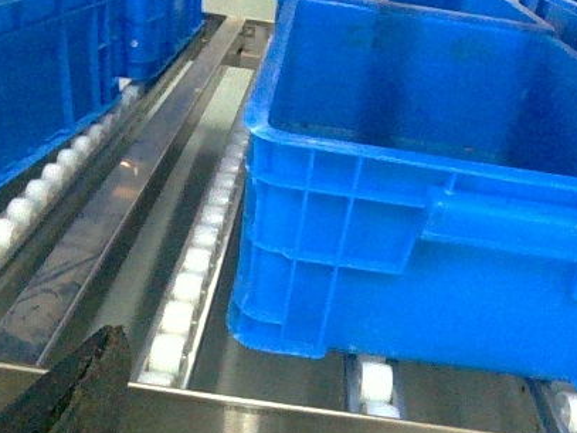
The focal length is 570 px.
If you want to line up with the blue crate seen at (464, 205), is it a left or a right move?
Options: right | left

right

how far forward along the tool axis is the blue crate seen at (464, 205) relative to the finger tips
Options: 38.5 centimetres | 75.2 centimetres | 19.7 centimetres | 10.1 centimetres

19.7 centimetres

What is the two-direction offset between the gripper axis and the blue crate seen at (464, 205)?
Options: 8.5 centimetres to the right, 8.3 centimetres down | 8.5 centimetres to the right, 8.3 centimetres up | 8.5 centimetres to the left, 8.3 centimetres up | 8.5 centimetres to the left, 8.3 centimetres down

8.5 centimetres to the right, 8.3 centimetres down

